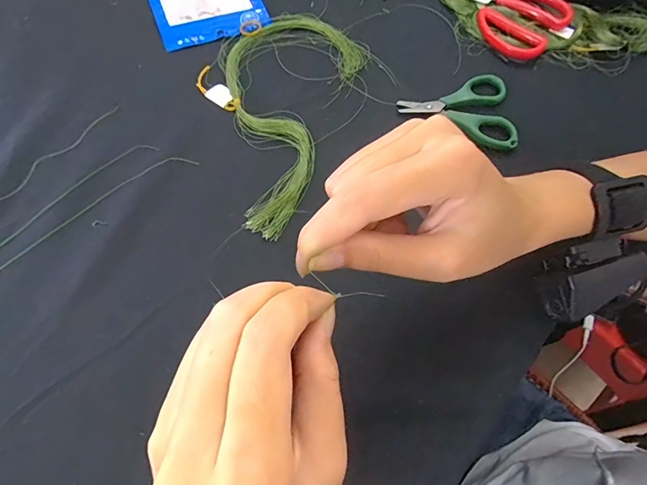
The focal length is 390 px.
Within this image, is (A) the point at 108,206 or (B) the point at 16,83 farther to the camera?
(B) the point at 16,83

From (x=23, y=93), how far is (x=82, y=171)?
9.5 centimetres

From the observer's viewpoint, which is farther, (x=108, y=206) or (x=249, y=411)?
(x=108, y=206)

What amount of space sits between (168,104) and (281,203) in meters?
0.133

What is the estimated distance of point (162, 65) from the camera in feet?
1.121

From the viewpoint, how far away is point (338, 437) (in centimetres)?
14.1

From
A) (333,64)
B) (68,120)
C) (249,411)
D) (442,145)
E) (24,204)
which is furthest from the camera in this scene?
(333,64)

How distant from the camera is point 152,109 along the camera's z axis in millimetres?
320

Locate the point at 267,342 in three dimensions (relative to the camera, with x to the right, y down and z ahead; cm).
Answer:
(-1.7, 2.9, 11.6)

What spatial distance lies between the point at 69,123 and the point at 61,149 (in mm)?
23

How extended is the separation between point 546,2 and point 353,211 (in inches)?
15.59

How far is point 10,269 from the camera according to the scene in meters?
0.257

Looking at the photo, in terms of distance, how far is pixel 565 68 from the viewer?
0.368 m

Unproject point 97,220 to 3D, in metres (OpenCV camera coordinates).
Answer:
(-0.158, -0.016, 0.276)

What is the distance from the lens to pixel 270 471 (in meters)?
0.105

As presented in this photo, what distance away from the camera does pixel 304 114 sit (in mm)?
329

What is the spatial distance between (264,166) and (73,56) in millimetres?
200

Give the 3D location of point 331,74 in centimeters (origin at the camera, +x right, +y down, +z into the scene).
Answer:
(0.8, -14.9, 34.8)

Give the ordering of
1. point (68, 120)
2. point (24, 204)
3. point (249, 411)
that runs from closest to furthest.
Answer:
1. point (249, 411)
2. point (24, 204)
3. point (68, 120)

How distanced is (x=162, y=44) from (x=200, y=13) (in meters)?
0.052

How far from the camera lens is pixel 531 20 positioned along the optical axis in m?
0.385

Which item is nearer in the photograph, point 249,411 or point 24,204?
point 249,411

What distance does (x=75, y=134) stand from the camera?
1.008ft
